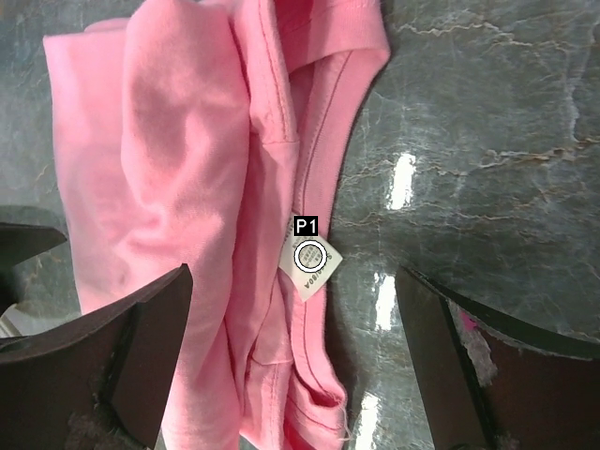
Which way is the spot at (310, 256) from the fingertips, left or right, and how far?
Right 0.8 centimeters
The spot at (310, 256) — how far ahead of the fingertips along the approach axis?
2.1 centimeters
